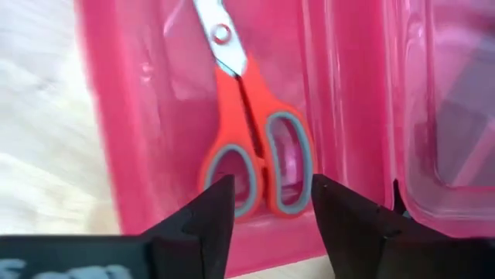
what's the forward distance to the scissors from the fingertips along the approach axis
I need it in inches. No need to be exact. Approx. 2 inches.
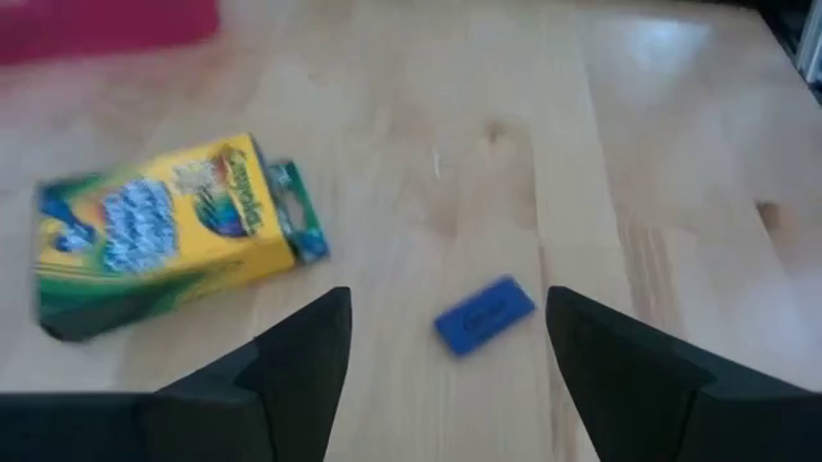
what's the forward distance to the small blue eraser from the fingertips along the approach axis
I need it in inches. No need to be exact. Approx. 3 inches.
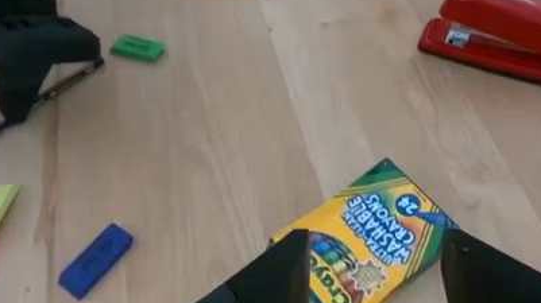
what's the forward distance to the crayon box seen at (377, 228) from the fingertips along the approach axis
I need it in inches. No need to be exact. Approx. 6 inches.
